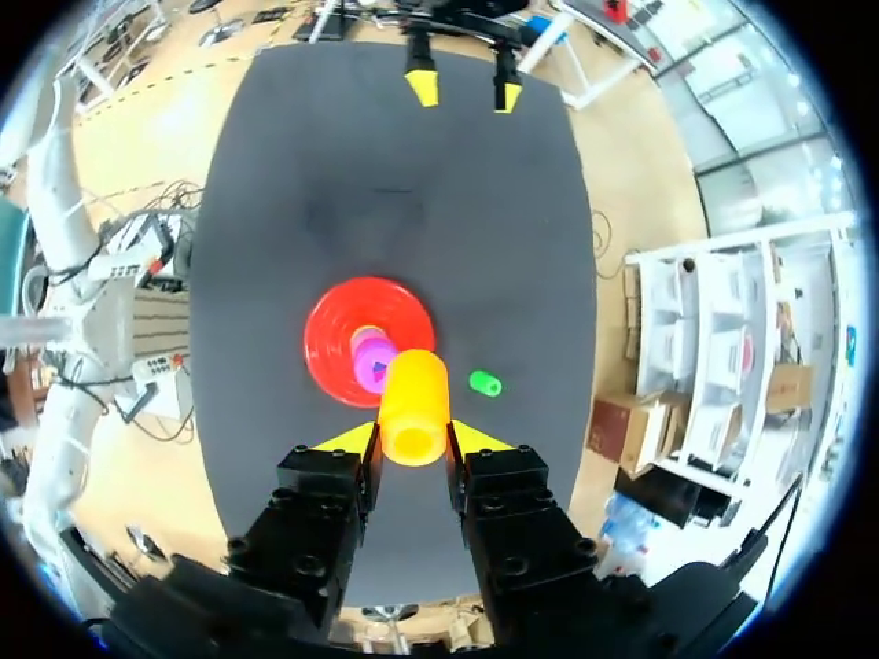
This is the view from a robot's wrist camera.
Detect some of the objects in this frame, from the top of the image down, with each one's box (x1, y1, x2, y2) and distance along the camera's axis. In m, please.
1. white plastic bin: [650, 261, 683, 316], 1.287 m
2. cardboard box: [624, 265, 640, 298], 1.387 m
3. red plate: [304, 277, 435, 408], 0.351 m
4. cardboard box: [626, 298, 641, 328], 1.385 m
5. cardboard box: [625, 330, 640, 361], 1.388 m
6. green cup: [468, 369, 503, 398], 0.390 m
7. cardboard box: [588, 393, 688, 478], 1.119 m

